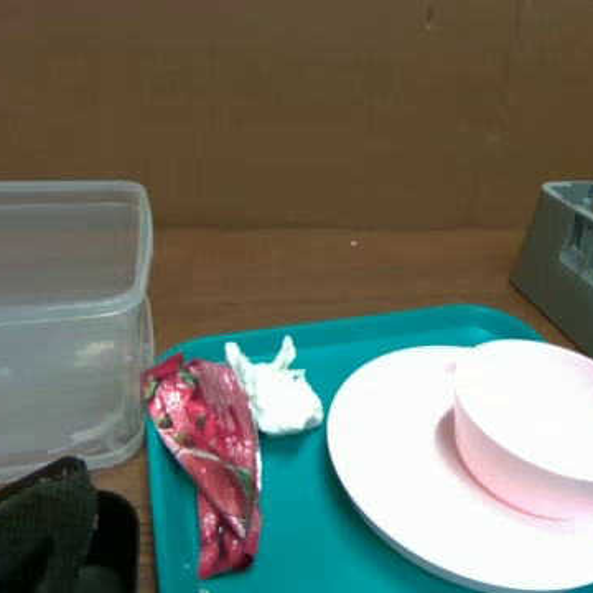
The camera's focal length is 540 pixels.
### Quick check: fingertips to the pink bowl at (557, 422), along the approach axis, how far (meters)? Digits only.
0.211

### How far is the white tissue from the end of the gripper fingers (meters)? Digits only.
0.233

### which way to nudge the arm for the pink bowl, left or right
right

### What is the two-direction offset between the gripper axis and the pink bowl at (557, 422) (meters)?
right: 0.136; down: 0.158

